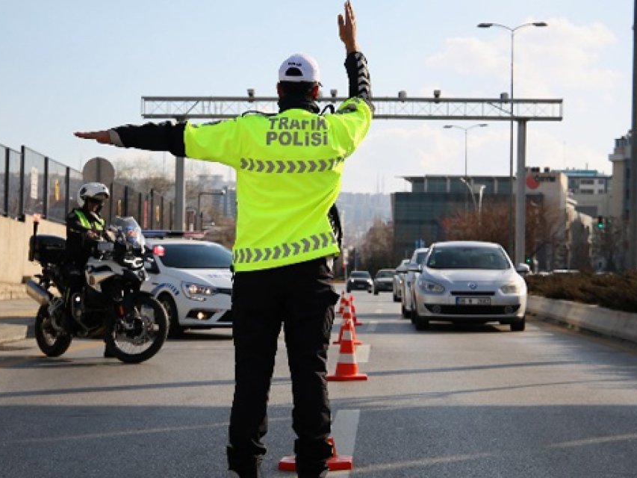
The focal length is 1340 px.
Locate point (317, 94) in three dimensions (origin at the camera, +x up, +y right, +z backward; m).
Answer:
(0.66, 0.00, -6.17)

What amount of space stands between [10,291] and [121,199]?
593 inches

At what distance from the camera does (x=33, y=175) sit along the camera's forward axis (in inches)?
1343

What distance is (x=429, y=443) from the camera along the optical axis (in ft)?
25.8

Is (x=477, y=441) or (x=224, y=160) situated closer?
(x=224, y=160)

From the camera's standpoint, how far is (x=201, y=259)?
19663 mm

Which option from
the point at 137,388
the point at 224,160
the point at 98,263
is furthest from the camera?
the point at 98,263

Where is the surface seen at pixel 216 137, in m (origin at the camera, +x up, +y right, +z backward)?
(0.45, -0.45, -5.95)

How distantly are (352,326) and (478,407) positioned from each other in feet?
9.96

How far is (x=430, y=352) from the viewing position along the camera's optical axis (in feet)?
53.0

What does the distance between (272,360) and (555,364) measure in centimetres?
916

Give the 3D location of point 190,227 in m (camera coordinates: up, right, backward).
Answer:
(0.68, -7.50, -78.90)

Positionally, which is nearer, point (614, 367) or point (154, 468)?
point (154, 468)

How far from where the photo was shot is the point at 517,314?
72.6 feet

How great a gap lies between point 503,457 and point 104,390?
14.5 feet

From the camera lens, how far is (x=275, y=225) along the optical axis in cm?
585

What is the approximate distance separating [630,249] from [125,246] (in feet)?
59.2

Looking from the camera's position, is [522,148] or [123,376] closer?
[123,376]

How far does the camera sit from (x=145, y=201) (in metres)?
51.6

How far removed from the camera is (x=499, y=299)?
22.0 metres

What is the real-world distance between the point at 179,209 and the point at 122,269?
4003 cm

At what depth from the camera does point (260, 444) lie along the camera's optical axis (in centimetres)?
588

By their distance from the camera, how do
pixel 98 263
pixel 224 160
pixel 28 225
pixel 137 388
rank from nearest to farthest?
1. pixel 224 160
2. pixel 137 388
3. pixel 98 263
4. pixel 28 225
